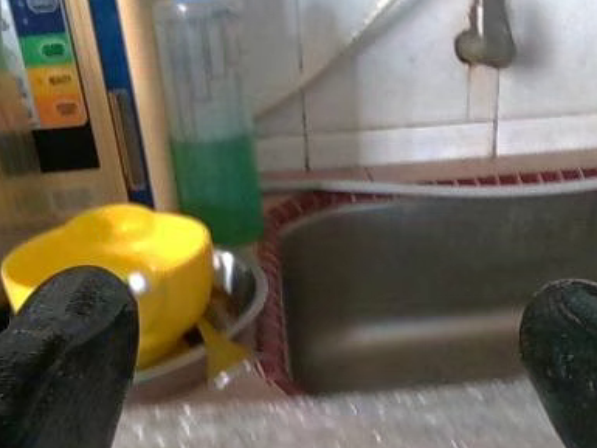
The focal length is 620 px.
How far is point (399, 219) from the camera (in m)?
0.57
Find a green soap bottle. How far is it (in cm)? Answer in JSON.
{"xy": [197, 25], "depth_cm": 40.4}
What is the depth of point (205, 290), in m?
0.33
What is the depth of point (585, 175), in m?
0.57
